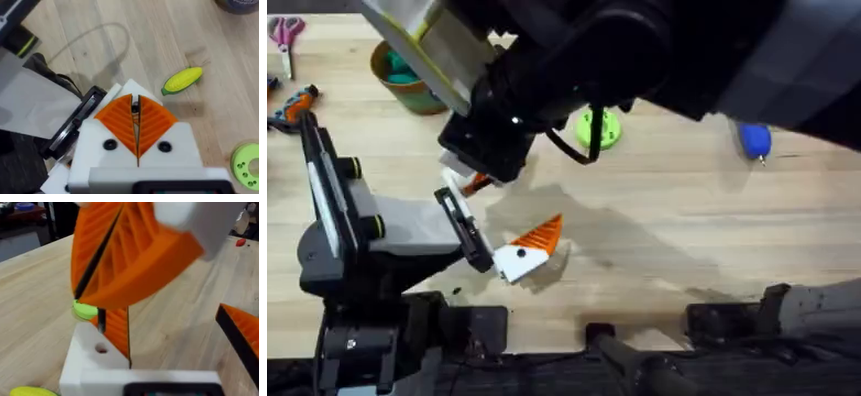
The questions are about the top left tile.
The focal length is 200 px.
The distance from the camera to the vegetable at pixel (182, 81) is 38.6cm.
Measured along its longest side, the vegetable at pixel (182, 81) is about 9.5cm.
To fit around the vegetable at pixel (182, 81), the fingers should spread 3.8cm.
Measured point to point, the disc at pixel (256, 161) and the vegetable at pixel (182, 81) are 22.3cm apart.
